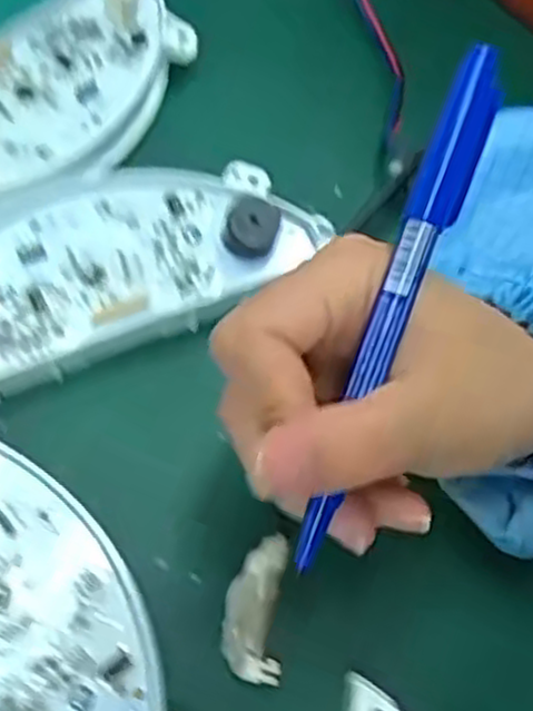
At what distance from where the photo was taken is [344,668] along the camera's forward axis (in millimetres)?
265

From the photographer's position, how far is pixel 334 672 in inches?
10.40

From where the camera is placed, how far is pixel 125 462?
11.85 inches

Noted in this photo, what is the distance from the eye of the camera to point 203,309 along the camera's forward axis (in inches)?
12.22

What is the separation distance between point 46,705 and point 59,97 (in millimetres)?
230

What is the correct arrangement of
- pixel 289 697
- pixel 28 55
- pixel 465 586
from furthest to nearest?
pixel 28 55, pixel 465 586, pixel 289 697

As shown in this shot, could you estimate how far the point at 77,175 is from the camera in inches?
12.70

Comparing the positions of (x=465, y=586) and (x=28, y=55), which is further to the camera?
(x=28, y=55)

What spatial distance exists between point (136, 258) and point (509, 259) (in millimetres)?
132

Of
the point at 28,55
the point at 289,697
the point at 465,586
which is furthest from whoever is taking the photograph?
the point at 28,55

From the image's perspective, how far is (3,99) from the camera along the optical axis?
13.09 inches

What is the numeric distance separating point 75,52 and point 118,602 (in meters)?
0.223

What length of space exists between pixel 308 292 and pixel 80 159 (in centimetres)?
15.4

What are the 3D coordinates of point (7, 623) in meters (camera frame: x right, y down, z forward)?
(-0.079, 0.082, 0.244)

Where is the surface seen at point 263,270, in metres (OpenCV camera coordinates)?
(-0.002, -0.031, 0.317)

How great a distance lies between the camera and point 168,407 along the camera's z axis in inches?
12.30

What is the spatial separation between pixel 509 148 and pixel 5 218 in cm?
17.9

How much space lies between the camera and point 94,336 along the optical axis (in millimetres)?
296

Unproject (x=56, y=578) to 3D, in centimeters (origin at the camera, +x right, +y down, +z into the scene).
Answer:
(-6.6, 7.0, 25.2)

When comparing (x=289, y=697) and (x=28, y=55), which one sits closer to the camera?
(x=289, y=697)

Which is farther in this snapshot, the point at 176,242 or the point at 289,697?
the point at 176,242

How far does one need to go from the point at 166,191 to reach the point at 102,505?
0.122 m

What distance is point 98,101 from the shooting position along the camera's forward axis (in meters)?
0.338
